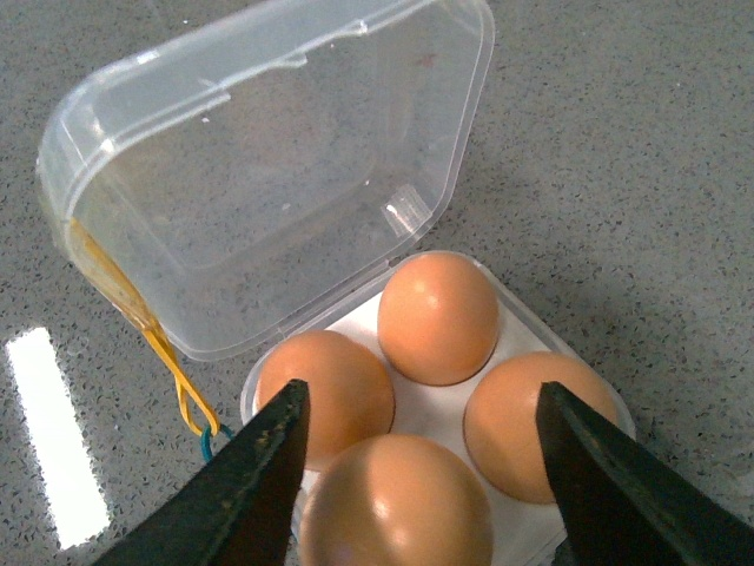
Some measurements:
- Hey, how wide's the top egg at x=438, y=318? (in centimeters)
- 4cm.
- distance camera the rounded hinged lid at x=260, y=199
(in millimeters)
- 243mm.
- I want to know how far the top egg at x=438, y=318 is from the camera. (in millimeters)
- 145mm.
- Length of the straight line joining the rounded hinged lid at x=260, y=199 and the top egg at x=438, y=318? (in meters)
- 0.14m.
